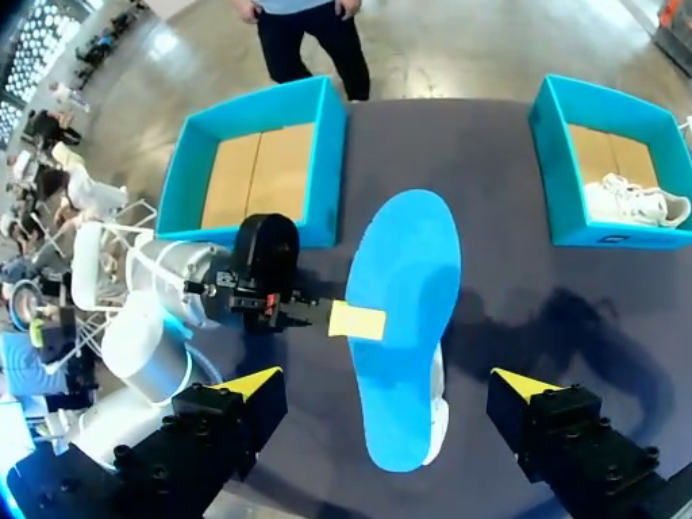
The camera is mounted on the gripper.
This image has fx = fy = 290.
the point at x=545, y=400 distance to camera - 64mm
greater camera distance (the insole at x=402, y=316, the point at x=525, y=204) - the point at x=525, y=204
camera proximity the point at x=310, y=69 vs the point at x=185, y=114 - the point at x=310, y=69
